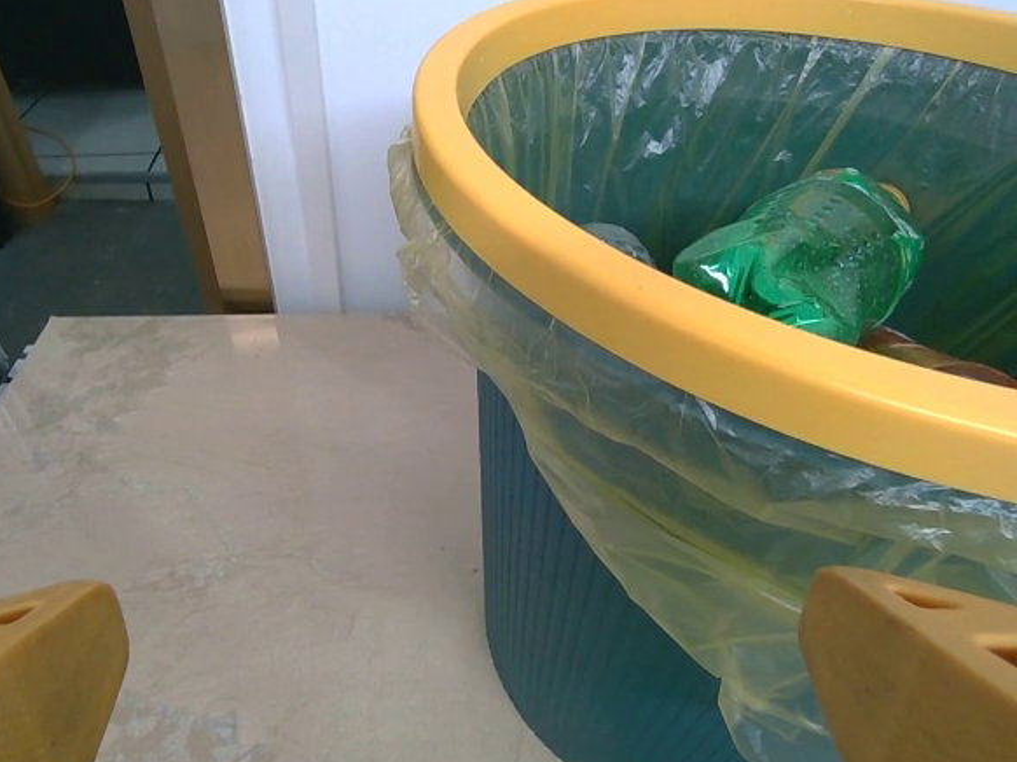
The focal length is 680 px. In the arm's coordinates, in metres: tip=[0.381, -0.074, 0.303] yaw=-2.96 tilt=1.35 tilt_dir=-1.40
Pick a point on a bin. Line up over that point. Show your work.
Bin: at (633, 290)
Spot straight below the gripper: below the image
Error right in the image: about 0.031 m
Error up in the image: about 0.051 m
Image right, in the arm's axes = (cos(yaw), sin(yaw)) = (cos(-2.96), sin(-2.96)) = (-0.984, -0.181)
Image up, in the arm's axes = (-sin(yaw), cos(yaw)) = (0.181, -0.984)
Move = error right * image right + error up * image up = 0.031 * (-0.984, -0.181) + 0.051 * (0.181, -0.984) = (-0.021, -0.056) m
Target = tip + move = (0.381, -0.074) + (-0.021, -0.056) = (0.360, -0.130) m
Distance to move = sqrt((-0.021)^2 + (-0.056)^2) = 0.060 m
Lined up before moving (within 0.02 m)? 0.060 >= 0.02, so no
